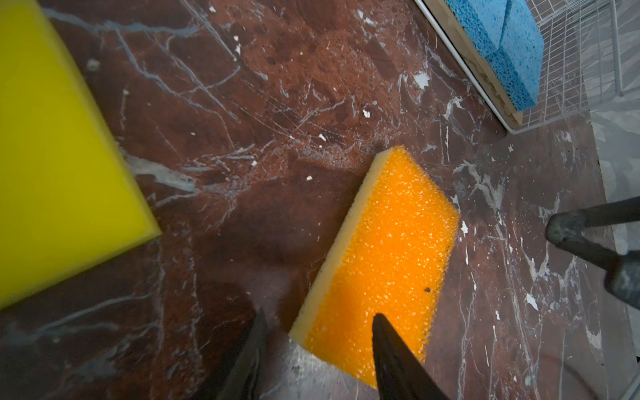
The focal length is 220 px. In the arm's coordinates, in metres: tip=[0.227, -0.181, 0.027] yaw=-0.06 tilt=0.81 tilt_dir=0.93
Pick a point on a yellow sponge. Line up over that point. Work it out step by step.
Yellow sponge: pixel (74, 210)
Spot straight below the gripper: (314, 327)
Gap right in the picture: about -0.077 m
Gap up in the picture: about 0.041 m
Picture right, in the arm's axes = (cos(yaw), sin(yaw)) = (cos(-0.06), sin(-0.06)) = (0.998, -0.060)
Picture up, in the arm's axes = (-sin(yaw), cos(yaw)) = (0.060, 0.998)
Move = gap right * picture right + gap up * picture up = -0.077 * (0.998, -0.060) + 0.041 * (0.060, 0.998) = (-0.074, 0.046) m
Goal = tip + move = (0.227, -0.181) + (-0.074, 0.046) = (0.153, -0.135) m
Length of the move = sqrt((-0.074)^2 + 0.046^2) = 0.087 m
Lined up before the move (within 0.02 m)? 0.087 >= 0.02, so no
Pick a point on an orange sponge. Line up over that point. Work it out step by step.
Orange sponge: pixel (383, 268)
Spot straight below the gripper: (314, 327)
Gap right in the picture: about 0.040 m
Gap up in the picture: about 0.020 m
Picture right, in the arm's axes = (cos(yaw), sin(yaw)) = (cos(-0.06), sin(-0.06)) = (0.998, -0.060)
Picture up, in the arm's axes = (-sin(yaw), cos(yaw)) = (0.060, 0.998)
Move = gap right * picture right + gap up * picture up = 0.040 * (0.998, -0.060) + 0.020 * (0.060, 0.998) = (0.041, 0.018) m
Goal = tip + move = (0.227, -0.181) + (0.041, 0.018) = (0.268, -0.163) m
Length of the move = sqrt(0.041^2 + 0.018^2) = 0.045 m
Lined up before the move (within 0.02 m)? 0.045 >= 0.02, so no
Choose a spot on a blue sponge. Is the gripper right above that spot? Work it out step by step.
Blue sponge: pixel (478, 14)
Spot straight below the gripper: (314, 327)
Gap right in the picture: about 0.160 m
Gap up in the picture: about 0.220 m
Picture right, in the arm's axes = (cos(yaw), sin(yaw)) = (cos(-0.06), sin(-0.06)) = (0.998, -0.060)
Picture up, in the arm's axes = (-sin(yaw), cos(yaw)) = (0.060, 0.998)
Move = gap right * picture right + gap up * picture up = 0.160 * (0.998, -0.060) + 0.220 * (0.060, 0.998) = (0.173, 0.210) m
Goal = tip + move = (0.227, -0.181) + (0.173, 0.210) = (0.400, 0.029) m
Length of the move = sqrt(0.173^2 + 0.210^2) = 0.272 m
Lined up (within 0.02 m)? 0.272 >= 0.02, so no
